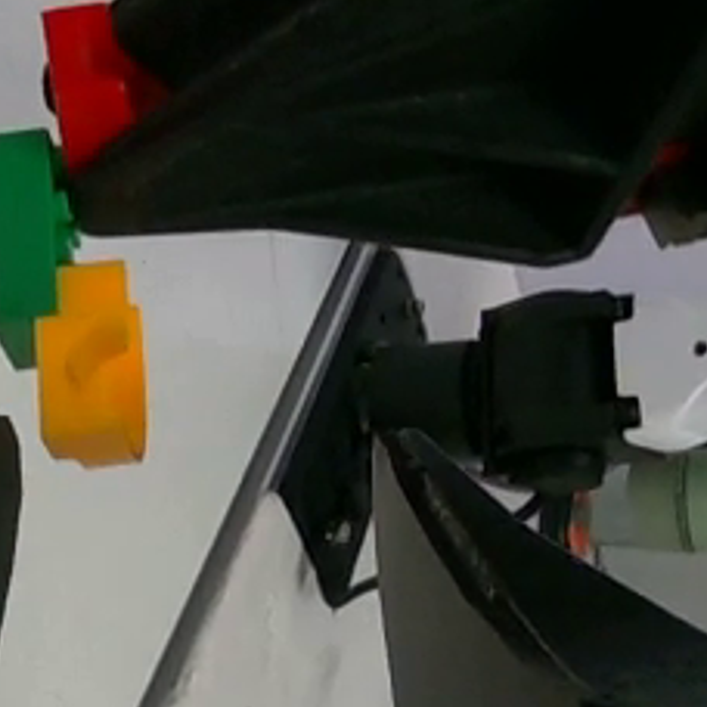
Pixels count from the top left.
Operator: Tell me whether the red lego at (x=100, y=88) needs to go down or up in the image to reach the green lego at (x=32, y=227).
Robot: down
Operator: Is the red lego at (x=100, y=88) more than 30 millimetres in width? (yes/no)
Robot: No.
